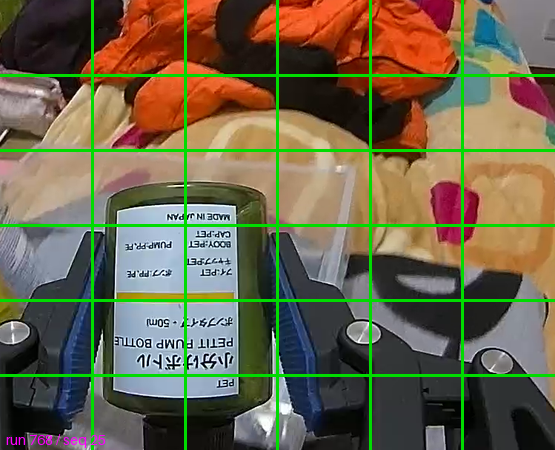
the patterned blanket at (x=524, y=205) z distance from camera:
54 cm.
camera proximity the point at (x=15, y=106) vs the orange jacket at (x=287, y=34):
The orange jacket at (x=287, y=34).
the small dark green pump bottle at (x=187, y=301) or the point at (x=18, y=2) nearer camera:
The small dark green pump bottle at (x=187, y=301).
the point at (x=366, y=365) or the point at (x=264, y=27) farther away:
The point at (x=264, y=27).
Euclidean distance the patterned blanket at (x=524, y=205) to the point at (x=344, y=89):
31 cm.
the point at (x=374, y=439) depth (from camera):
7 cm.
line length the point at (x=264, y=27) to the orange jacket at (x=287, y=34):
5 cm.
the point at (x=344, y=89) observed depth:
65 cm.
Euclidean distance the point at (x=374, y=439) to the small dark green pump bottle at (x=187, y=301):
5 cm.
